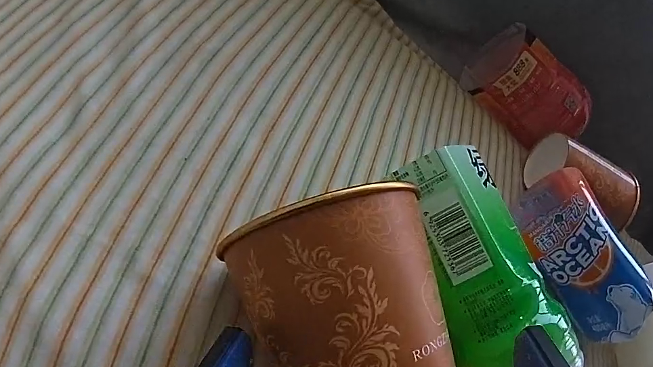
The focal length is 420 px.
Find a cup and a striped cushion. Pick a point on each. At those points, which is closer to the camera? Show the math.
Cup: pixel (331, 277), depth ≈ 11.0 cm
Striped cushion: pixel (109, 63), depth ≈ 14.7 cm
Compare the depths: 11.0 < 14.7
Answer: cup
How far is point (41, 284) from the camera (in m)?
0.103
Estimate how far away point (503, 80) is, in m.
0.302
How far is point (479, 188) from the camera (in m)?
0.175
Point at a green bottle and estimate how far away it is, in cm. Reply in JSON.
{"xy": [493, 292], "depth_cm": 15.8}
